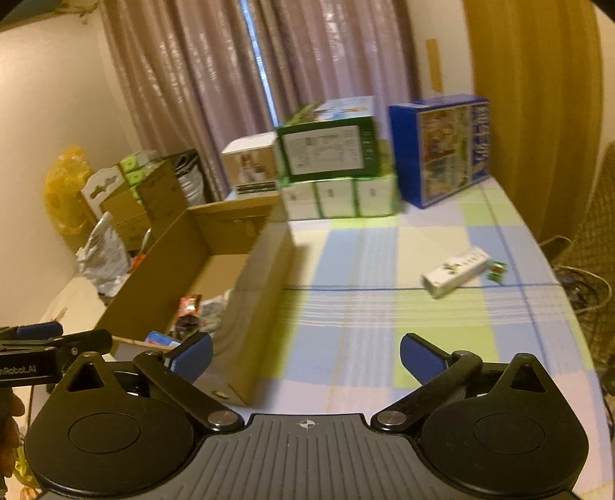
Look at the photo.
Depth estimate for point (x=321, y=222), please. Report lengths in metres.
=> The camera is 0.649 m from point (x=321, y=222).
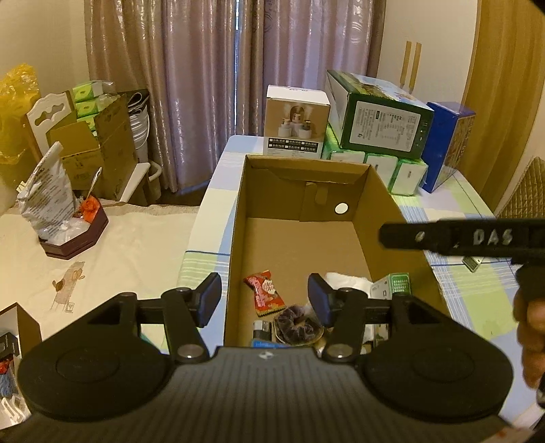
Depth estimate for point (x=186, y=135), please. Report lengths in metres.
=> The camera is 1.552 m from point (x=186, y=135).
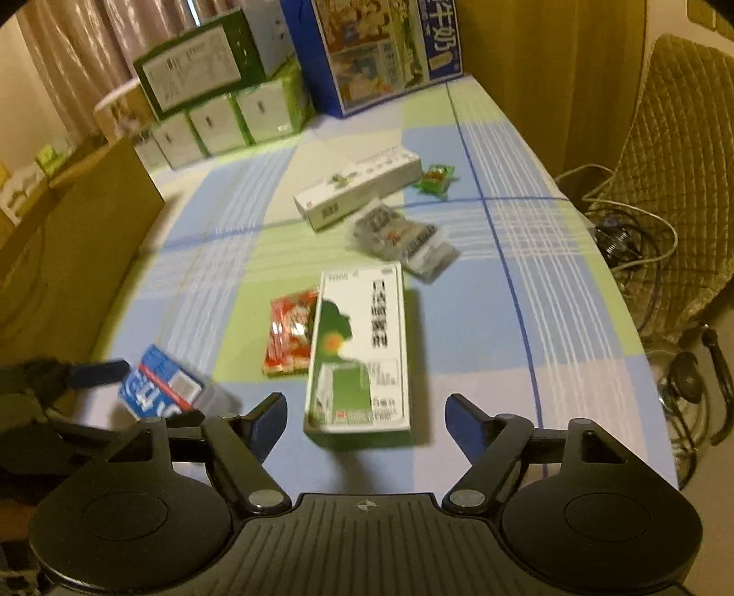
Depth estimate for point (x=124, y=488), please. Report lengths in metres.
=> The camera is 0.050 m from point (x=124, y=488).
